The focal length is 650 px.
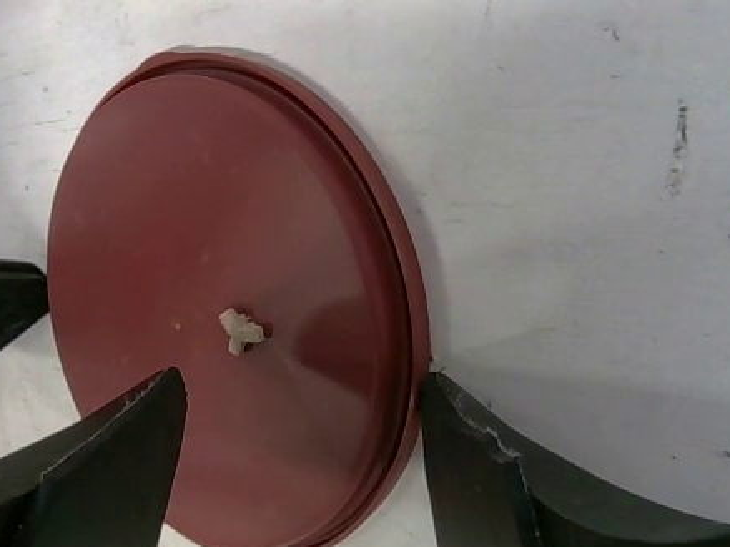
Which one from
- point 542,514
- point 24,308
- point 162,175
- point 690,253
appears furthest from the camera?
point 24,308

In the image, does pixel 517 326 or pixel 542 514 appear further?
pixel 517 326

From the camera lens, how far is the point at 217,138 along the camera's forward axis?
0.161m

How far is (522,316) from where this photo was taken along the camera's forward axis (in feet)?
0.448

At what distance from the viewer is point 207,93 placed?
16.1cm

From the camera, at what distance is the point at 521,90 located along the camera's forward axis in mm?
131

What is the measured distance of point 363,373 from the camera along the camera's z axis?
146 mm

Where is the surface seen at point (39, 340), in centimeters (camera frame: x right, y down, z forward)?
(-12.6, 2.6, 24.3)

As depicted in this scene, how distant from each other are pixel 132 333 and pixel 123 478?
0.094 meters

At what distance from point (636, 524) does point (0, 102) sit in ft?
0.814

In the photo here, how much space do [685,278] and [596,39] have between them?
0.046m

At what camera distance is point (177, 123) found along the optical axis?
16.8 centimetres

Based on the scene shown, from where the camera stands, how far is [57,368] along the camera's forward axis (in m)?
0.239

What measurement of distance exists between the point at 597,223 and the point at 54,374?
0.674ft

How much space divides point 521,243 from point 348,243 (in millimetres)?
37

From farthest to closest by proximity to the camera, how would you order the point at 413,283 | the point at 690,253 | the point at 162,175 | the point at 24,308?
the point at 24,308 > the point at 162,175 > the point at 413,283 > the point at 690,253

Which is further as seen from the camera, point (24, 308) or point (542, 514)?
point (24, 308)

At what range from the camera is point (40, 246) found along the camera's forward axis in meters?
0.233

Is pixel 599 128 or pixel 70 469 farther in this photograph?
pixel 599 128

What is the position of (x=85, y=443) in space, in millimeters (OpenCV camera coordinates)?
(-42, 25, 94)

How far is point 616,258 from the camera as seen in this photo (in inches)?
4.94

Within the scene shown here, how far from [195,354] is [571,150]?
0.108 m

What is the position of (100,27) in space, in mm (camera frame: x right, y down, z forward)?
(-80, -75, 197)
